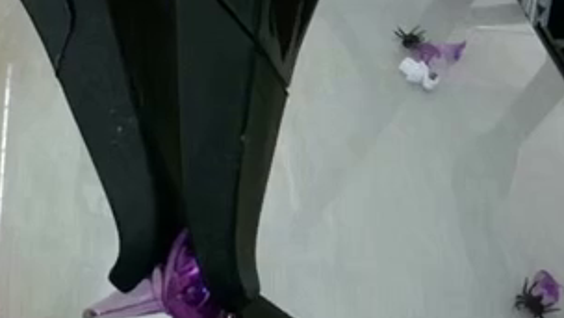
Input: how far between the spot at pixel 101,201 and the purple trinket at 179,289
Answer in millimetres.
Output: approx. 319 mm
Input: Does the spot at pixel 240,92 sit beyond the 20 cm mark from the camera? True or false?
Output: false
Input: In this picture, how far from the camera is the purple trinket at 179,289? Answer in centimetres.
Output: approx. 8.5 cm
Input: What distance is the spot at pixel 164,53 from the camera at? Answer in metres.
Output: approx. 0.101 m
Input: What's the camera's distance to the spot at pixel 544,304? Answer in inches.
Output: approx. 17.5 in
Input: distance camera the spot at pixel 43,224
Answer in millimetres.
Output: approx. 363 mm
